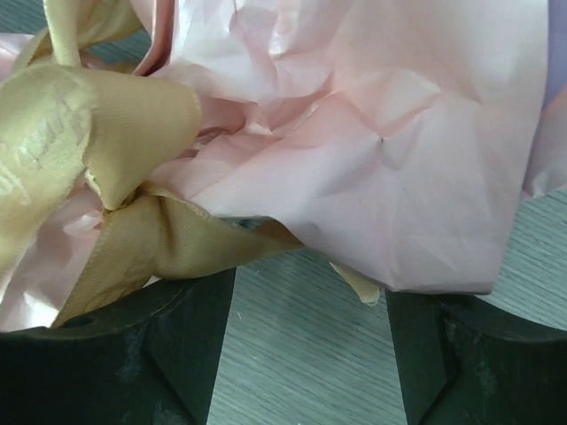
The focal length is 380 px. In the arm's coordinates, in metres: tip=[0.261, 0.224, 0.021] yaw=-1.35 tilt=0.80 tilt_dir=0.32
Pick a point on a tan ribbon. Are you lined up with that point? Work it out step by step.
Tan ribbon: at (68, 123)
Where the gripper would land if lowered vertically: (310, 252)
Error right in the image: about -0.036 m
Error up in the image: about 0.041 m
Image right, in the arm's axes = (cos(yaw), sin(yaw)) = (cos(-1.35), sin(-1.35)) = (0.219, -0.976)
Image up, in the arm's axes = (-sin(yaw), cos(yaw)) = (0.976, 0.219)
Move = error right * image right + error up * image up = -0.036 * (0.219, -0.976) + 0.041 * (0.976, 0.219) = (0.032, 0.044) m
New position = tip + move = (0.261, 0.224) + (0.032, 0.044) = (0.293, 0.268) m
Distance to move = sqrt(0.032^2 + 0.044^2) = 0.054 m
Lined up (within 0.02 m)? 0.054 >= 0.02, so no
